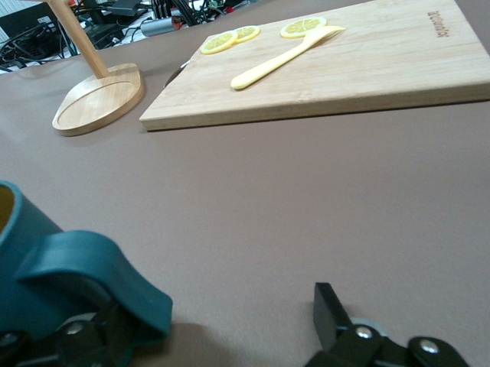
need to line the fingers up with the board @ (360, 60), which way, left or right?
Right.
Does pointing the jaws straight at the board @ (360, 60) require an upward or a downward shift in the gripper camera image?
Go up to aim at the board @ (360, 60).
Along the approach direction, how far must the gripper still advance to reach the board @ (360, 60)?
About 0.138 m along the axis.
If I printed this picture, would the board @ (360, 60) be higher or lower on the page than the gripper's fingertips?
The board @ (360, 60) is higher in the picture.
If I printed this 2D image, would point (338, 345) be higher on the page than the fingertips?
No.
